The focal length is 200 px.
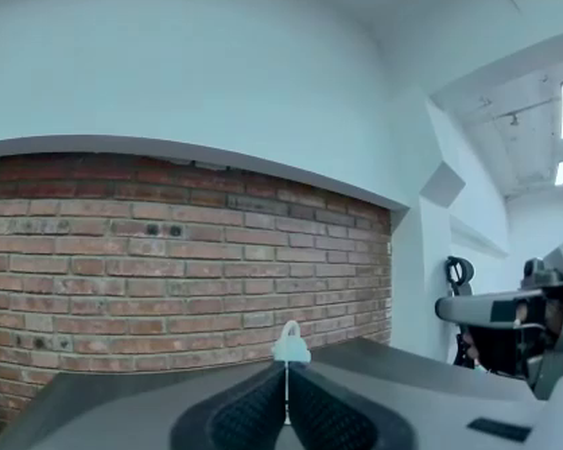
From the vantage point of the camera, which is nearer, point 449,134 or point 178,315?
point 178,315

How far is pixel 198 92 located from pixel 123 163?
0.320m

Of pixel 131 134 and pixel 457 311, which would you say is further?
pixel 131 134

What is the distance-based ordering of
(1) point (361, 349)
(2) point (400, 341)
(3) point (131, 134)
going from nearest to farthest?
(3) point (131, 134) → (1) point (361, 349) → (2) point (400, 341)

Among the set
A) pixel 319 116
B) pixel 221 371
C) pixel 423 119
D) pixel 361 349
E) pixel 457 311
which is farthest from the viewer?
pixel 423 119

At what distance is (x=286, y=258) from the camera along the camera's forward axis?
746 mm

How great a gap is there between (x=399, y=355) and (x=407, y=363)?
0.246 feet

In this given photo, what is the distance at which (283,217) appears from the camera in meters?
0.775

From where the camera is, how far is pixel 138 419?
25.0 cm

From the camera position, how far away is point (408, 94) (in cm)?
104.5

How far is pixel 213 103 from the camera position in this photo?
23.32 inches

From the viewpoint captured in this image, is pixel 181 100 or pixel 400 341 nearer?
pixel 181 100

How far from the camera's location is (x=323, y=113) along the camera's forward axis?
80.3cm

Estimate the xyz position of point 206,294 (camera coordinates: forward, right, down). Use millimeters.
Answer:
(592, -237, 212)

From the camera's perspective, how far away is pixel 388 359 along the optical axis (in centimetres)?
56.9

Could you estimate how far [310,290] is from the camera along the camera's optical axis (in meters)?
0.763

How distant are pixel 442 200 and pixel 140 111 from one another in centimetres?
145.2

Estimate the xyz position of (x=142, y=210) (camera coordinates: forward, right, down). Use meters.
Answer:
(0.562, -0.423, -0.056)

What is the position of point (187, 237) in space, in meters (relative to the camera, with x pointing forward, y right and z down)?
(0.607, -0.292, 0.034)

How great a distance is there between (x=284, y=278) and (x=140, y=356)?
54.5 centimetres

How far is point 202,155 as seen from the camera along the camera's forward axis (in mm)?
596

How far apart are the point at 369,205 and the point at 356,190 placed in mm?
238

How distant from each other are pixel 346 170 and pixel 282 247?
0.399 metres
